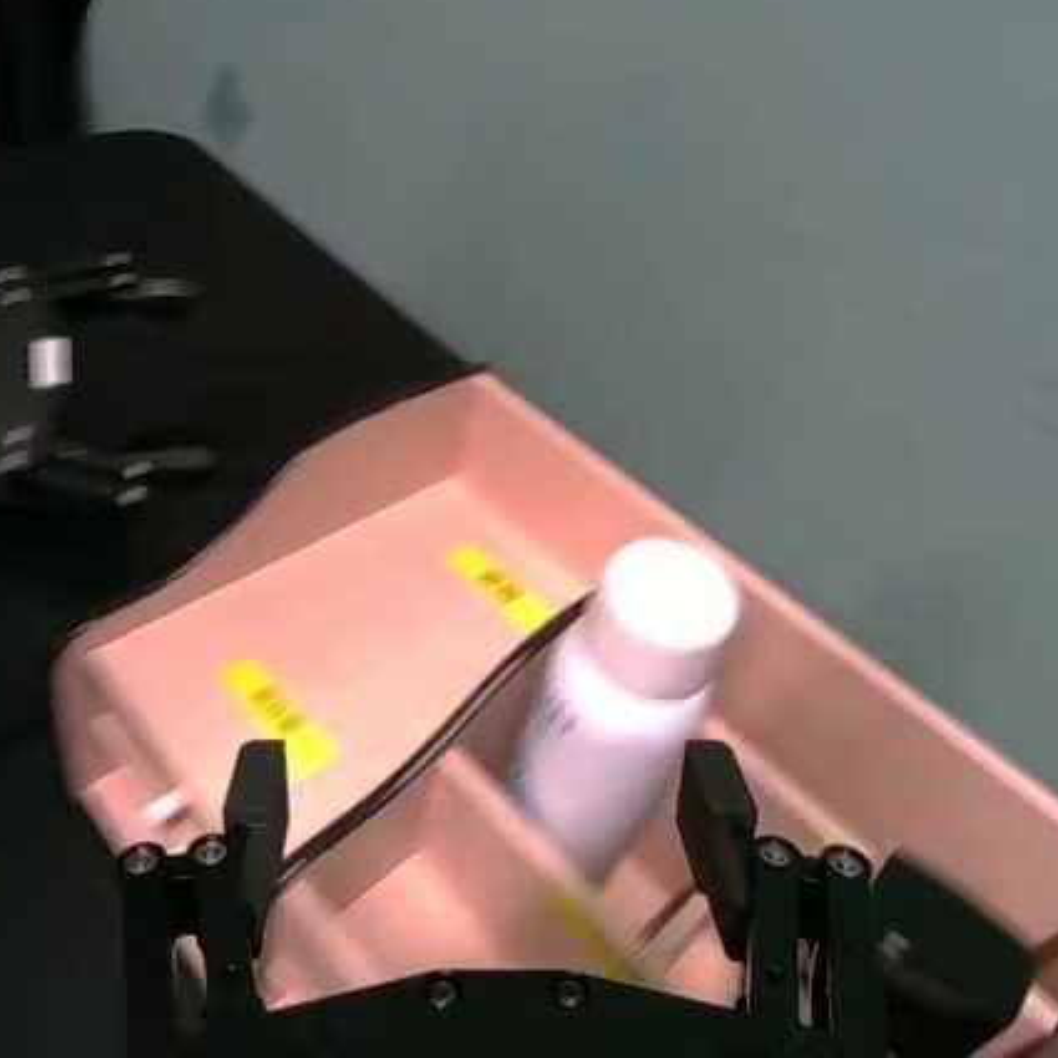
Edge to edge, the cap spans 3 cm.
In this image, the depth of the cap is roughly 24 cm.
